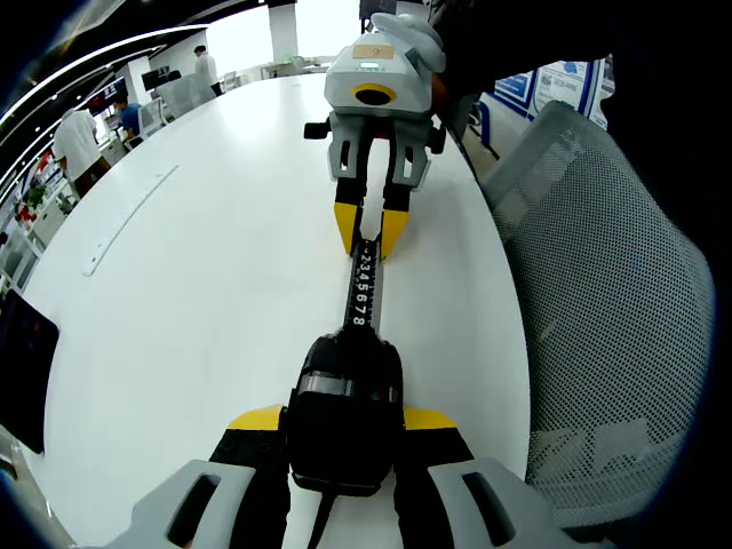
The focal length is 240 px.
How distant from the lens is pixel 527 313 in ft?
0.713

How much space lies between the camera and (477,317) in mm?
195

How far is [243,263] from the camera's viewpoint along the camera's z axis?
225 mm

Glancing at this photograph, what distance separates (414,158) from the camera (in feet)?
0.567

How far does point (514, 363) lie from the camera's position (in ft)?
0.561

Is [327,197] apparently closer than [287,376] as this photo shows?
No

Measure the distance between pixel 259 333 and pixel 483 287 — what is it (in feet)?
0.683

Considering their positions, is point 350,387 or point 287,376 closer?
point 350,387

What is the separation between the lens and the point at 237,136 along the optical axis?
1.417 feet

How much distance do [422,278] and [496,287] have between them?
8.0 centimetres

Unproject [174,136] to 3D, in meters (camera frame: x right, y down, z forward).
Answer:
(-0.625, -0.530, 0.544)

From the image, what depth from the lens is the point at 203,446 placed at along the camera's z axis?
0.131m

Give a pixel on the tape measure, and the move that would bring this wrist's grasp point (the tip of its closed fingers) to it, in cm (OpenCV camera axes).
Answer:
(344, 405), offset (-0.7, -1.7, -3.5)

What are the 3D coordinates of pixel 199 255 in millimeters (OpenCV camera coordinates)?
(-173, -37, 232)

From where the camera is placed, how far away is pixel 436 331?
189mm

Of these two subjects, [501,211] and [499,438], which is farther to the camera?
[501,211]

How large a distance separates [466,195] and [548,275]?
159 mm

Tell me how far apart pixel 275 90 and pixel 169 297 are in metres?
1.061
